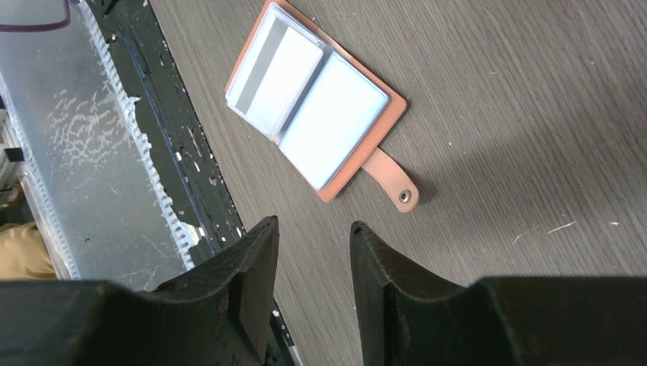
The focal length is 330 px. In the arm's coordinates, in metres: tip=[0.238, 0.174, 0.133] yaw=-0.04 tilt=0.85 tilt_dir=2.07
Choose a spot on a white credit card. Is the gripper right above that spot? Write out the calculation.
White credit card: at (342, 106)
Where the gripper would land: (392, 188)
Gap right in the image ≈ -0.040 m
Gap up in the image ≈ 0.061 m
Image right, in the arm's axes = (cos(yaw), sin(yaw)) = (cos(-0.04), sin(-0.04)) = (0.999, -0.040)
Image up, in the arm's axes = (-sin(yaw), cos(yaw)) = (0.040, 0.999)
Move = gap right × image right + gap up × image up = -0.040 × (0.999, -0.040) + 0.061 × (0.040, 0.999) = (-0.038, 0.063) m
Goal = tip + move = (0.238, 0.174) + (-0.038, 0.063) = (0.200, 0.237) m
Length of the move = √((-0.038)² + 0.063²) = 0.074 m
Lined up (within 0.02 m)? 0.074 ≥ 0.02, so no
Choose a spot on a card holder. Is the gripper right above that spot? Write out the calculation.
Card holder: at (329, 148)
Where the gripper would land: (392, 188)
Gap right in the image ≈ -0.052 m
Gap up in the image ≈ 0.029 m
Image right, in the arm's axes = (cos(yaw), sin(yaw)) = (cos(-0.04), sin(-0.04)) = (0.999, -0.040)
Image up, in the arm's axes = (-sin(yaw), cos(yaw)) = (0.040, 0.999)
Move = gap right × image right + gap up × image up = -0.052 × (0.999, -0.040) + 0.029 × (0.040, 0.999) = (-0.051, 0.031) m
Goal = tip + move = (0.238, 0.174) + (-0.051, 0.031) = (0.187, 0.205) m
Length of the move = √((-0.051)² + 0.031²) = 0.060 m
Lined up (within 0.02 m)? 0.060 ≥ 0.02, so no
